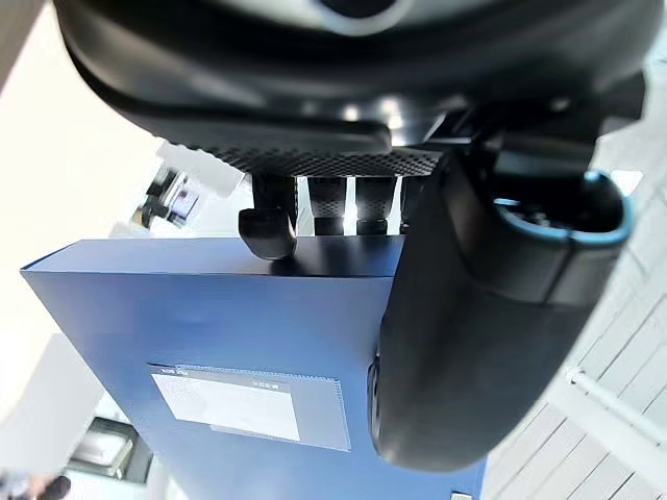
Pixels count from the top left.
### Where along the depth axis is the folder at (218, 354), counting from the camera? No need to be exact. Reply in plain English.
15 centimetres, roughly.

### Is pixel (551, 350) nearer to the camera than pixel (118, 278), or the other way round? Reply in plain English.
Closer: pixel (551, 350)

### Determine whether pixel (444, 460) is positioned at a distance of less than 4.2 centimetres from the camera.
No

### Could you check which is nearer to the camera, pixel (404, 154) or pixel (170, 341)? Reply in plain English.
Pixel (404, 154), by the look of it.

